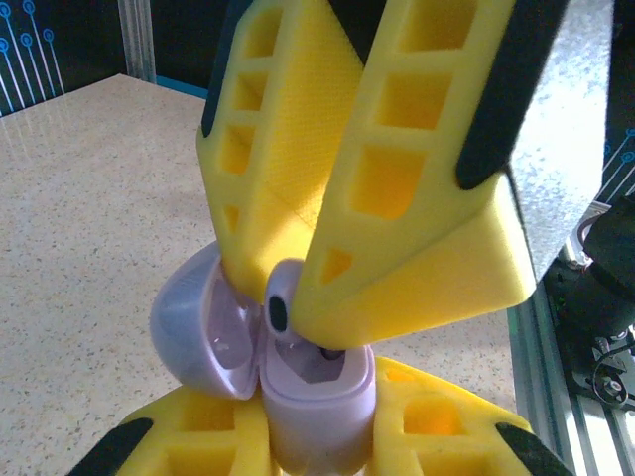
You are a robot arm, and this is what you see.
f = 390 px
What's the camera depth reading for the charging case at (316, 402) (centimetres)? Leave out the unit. 5.9
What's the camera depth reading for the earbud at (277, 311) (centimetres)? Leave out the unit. 6.6
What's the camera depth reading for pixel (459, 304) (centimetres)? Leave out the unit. 6.1
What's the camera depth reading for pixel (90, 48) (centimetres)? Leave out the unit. 64.3
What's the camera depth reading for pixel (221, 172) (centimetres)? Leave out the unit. 8.0
